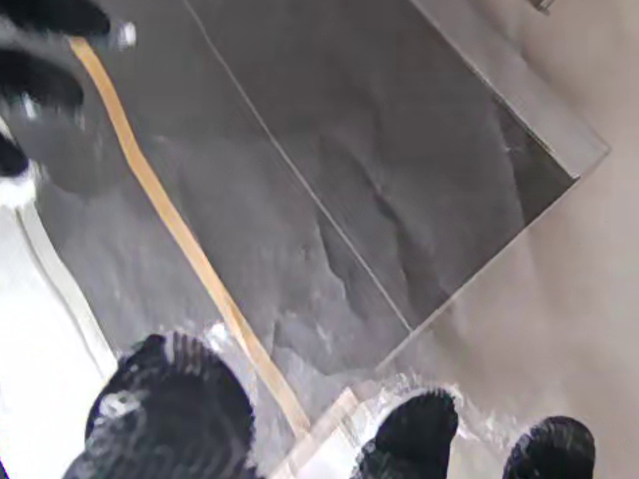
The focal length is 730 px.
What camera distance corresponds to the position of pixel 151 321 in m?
0.824

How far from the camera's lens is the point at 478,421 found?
0.537 metres

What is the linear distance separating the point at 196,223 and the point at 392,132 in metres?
0.259

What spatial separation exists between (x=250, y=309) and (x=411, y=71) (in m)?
0.273

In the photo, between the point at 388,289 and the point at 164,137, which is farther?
the point at 164,137

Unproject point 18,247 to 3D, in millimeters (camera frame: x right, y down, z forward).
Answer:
(-371, 14, 1023)

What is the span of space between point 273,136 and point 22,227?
0.461 m

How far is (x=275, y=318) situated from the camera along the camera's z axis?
692 mm

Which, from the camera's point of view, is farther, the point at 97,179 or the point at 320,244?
the point at 97,179

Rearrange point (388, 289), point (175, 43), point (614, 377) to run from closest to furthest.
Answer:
point (614, 377) < point (388, 289) < point (175, 43)

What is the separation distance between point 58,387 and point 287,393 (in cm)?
38.9

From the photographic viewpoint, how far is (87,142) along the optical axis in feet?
3.025

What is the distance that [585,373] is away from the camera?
478mm

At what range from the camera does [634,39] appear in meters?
0.462

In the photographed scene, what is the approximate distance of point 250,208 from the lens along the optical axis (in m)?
0.723

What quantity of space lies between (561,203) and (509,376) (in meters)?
0.133

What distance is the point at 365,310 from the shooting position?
2.032 ft

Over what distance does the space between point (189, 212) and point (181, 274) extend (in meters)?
0.064

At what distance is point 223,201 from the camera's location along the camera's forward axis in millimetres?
749

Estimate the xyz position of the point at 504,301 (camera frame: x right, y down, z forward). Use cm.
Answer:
(13.7, 4.6, 52.6)

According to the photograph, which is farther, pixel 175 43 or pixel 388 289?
pixel 175 43

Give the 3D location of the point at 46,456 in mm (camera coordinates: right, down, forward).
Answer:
(-325, 268, 962)

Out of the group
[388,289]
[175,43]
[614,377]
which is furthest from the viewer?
[175,43]
